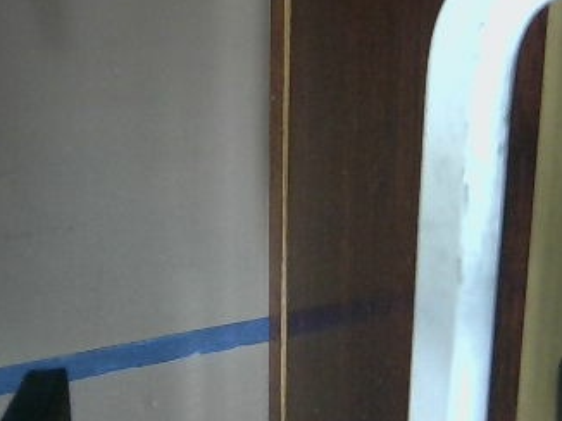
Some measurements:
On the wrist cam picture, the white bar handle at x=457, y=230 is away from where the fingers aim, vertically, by 4.0cm up.
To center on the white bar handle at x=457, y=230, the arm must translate right.
